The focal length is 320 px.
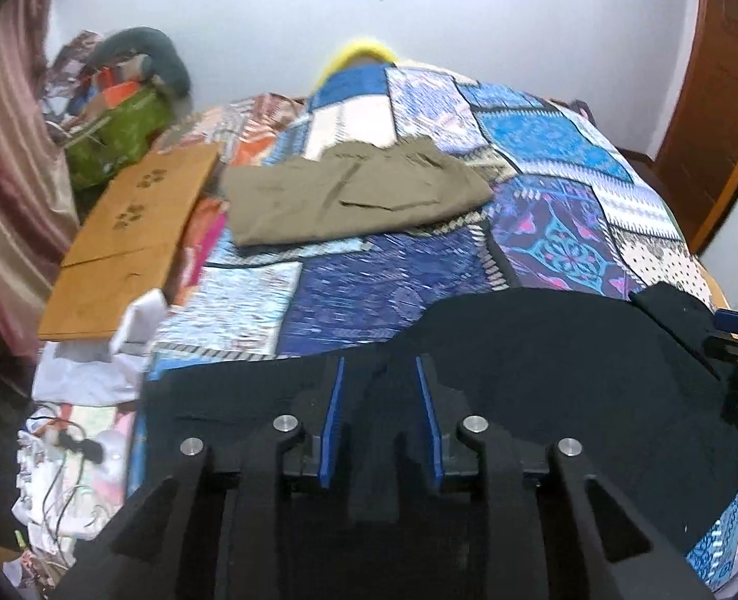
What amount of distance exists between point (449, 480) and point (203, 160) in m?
0.728

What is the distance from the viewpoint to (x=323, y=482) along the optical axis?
0.214 ft

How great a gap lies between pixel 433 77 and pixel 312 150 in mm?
371

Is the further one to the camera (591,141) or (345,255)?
(591,141)

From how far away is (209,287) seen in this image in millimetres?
324

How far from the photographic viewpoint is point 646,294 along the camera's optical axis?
0.648ft

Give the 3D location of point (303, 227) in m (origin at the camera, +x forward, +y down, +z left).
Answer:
(0.347, -0.081, 0.075)

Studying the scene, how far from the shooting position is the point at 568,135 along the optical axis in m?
0.458

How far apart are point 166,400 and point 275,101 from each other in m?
0.906

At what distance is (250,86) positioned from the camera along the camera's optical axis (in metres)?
1.196

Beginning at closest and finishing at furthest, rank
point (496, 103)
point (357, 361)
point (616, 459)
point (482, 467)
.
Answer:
point (482, 467) < point (616, 459) < point (357, 361) < point (496, 103)

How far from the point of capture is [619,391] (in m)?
0.150

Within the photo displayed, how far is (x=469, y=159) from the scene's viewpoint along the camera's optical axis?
0.462 metres

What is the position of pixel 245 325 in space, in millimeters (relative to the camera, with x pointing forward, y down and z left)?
(258, 22, 107)

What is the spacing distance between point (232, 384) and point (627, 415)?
259 mm

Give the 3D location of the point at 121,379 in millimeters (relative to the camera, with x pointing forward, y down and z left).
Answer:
(350, 122, 368)

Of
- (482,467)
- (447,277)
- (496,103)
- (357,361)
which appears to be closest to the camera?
(482,467)

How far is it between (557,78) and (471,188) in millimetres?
1610

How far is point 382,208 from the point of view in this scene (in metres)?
0.359

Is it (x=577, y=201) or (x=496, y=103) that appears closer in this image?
(x=577, y=201)

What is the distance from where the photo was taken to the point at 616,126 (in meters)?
1.362

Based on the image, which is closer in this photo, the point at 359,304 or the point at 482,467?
the point at 482,467

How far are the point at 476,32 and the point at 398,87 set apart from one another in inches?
40.19
